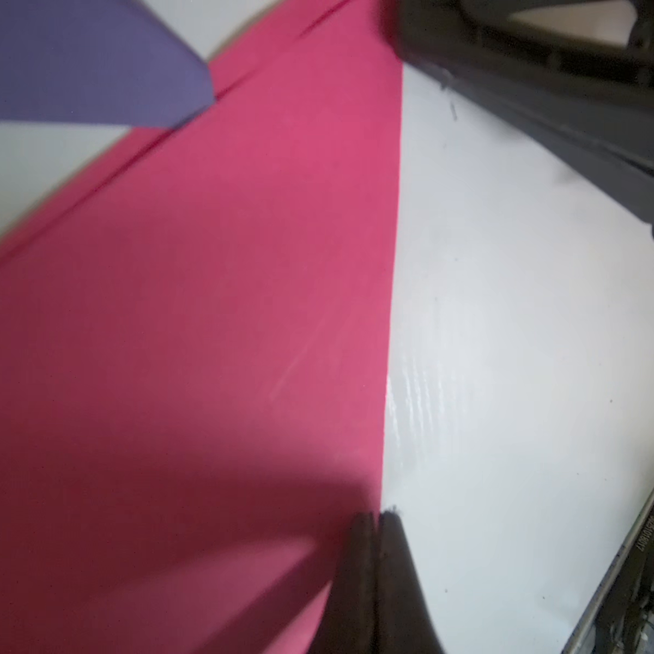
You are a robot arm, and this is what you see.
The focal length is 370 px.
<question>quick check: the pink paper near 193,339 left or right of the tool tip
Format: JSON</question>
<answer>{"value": "left"}</answer>
